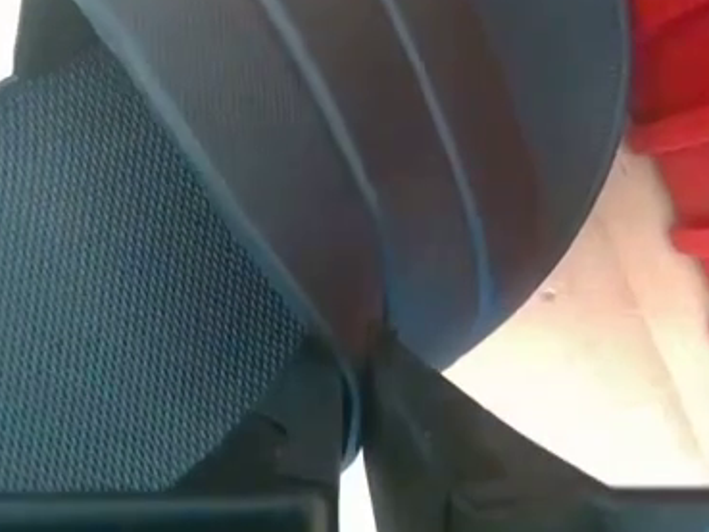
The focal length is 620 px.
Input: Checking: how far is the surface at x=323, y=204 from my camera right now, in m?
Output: Approximately 0.115 metres.
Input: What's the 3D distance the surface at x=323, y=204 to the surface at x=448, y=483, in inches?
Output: Approximately 2.6 inches.
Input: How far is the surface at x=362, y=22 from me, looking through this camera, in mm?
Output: Approximately 122 millimetres.
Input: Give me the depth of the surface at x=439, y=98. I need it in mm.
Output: Approximately 132 millimetres.
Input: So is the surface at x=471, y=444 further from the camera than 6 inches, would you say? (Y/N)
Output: N.
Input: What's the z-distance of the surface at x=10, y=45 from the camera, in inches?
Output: Approximately 6.0 inches.
